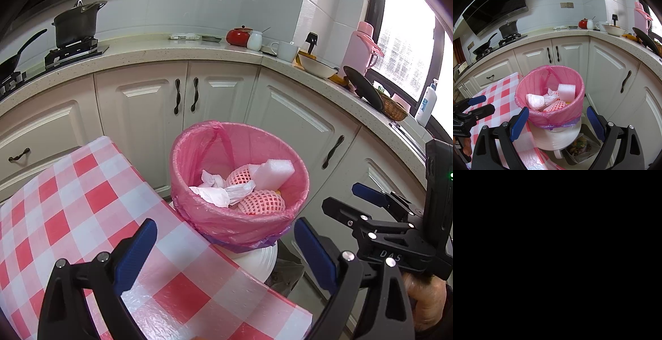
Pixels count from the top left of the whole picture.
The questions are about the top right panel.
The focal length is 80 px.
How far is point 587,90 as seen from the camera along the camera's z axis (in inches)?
32.97

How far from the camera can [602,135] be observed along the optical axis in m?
0.062

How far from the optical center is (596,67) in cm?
55.6

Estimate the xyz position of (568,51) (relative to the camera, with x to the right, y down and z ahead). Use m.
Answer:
(0.082, -0.272, 0.576)

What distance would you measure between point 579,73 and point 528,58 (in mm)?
466

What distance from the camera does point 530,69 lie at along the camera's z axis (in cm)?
64.0

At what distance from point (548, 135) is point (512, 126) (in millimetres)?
311

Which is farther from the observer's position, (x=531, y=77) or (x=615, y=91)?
(x=615, y=91)

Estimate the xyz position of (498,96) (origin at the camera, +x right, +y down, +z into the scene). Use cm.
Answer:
(-32.4, 5.6, 35.0)

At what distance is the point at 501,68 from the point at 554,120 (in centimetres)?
67.1

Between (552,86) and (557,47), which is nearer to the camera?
(552,86)

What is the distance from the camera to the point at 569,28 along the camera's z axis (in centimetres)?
84.2

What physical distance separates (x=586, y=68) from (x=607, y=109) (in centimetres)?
40.4

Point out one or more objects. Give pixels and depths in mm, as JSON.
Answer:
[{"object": "pink bag", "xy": [549, 115], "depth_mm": 177}]

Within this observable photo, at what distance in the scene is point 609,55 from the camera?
37.0cm

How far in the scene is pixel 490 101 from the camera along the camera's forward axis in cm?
32.8

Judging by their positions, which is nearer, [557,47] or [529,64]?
[557,47]

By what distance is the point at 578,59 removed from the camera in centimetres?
63.1
